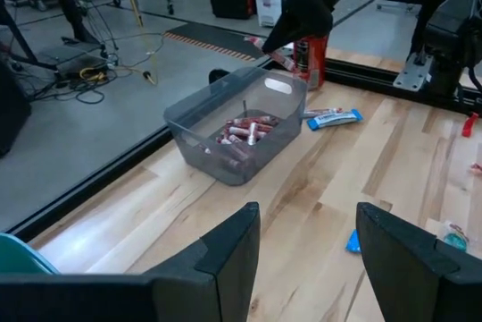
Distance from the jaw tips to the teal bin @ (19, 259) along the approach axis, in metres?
0.117 m.
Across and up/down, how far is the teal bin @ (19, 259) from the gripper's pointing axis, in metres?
Left 0.250 m, down 0.115 m.
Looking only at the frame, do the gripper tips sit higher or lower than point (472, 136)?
Lower.
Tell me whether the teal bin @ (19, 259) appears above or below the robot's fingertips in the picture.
Below.
